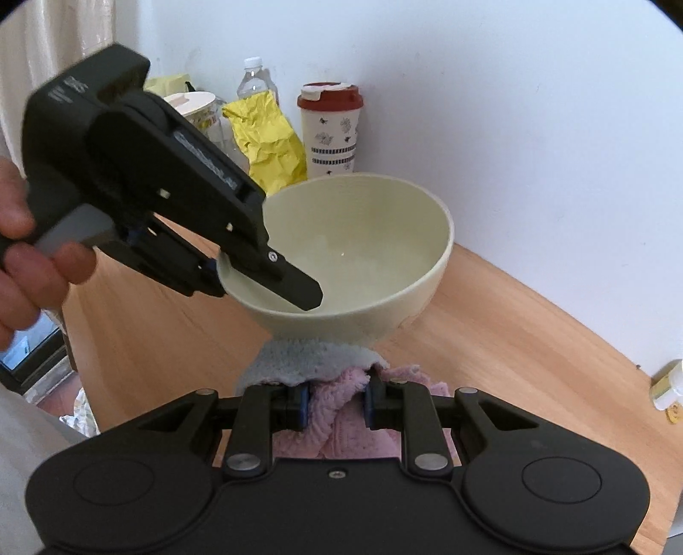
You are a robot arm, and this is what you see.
**Estimate the camera's range to the surface at 316,382. In mm, please.**
111 millimetres

**What's the distance to the surface at 403,179 from the camera position (mm)?**
449 millimetres

**From where the camera sits, does the surface at 243,438 lie nearer than the surface at 550,232? (yes/no)**
yes

**What distance is there between the surface at 95,375 and the surface at 316,382 (mm)?**
328 millimetres

